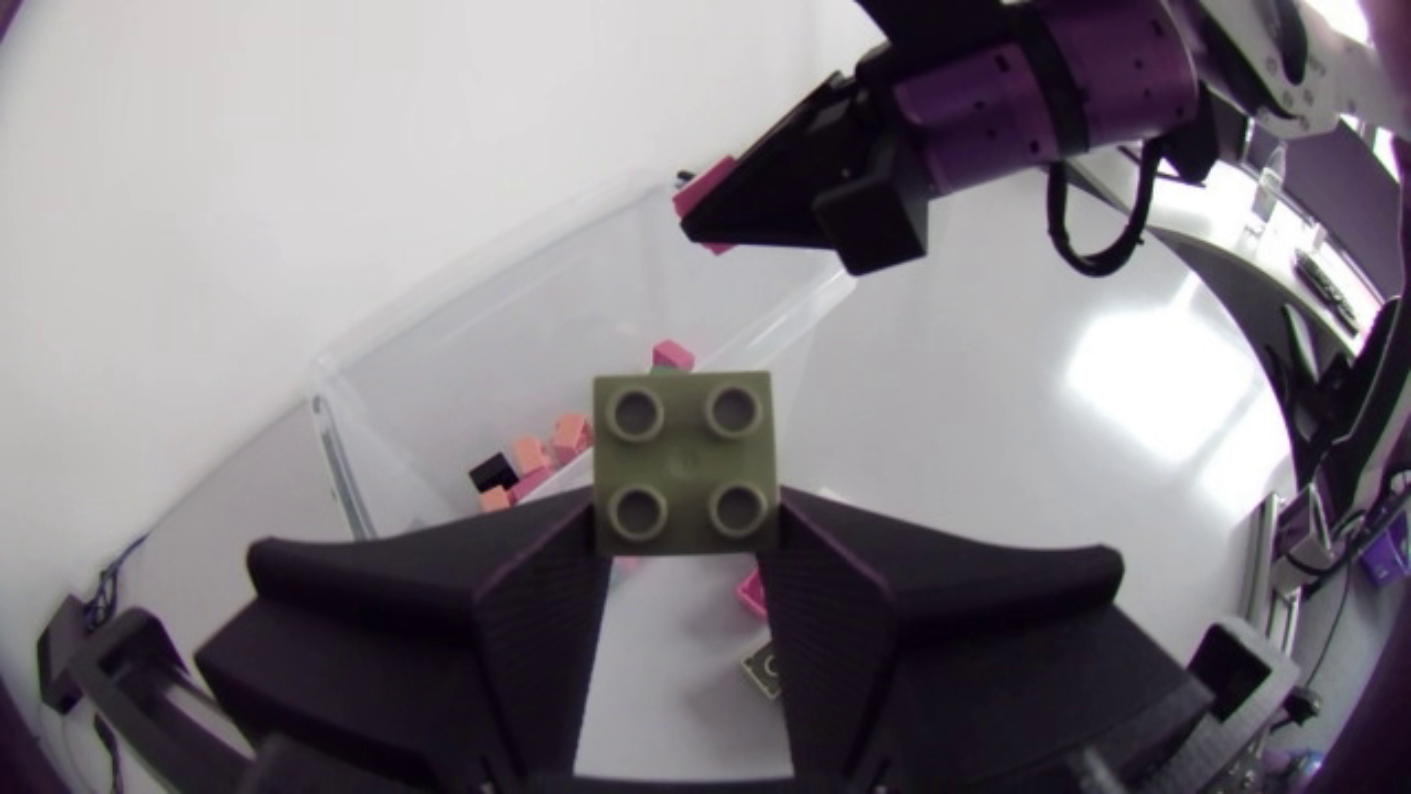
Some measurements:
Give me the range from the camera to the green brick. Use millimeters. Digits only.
78

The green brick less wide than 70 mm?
Yes.

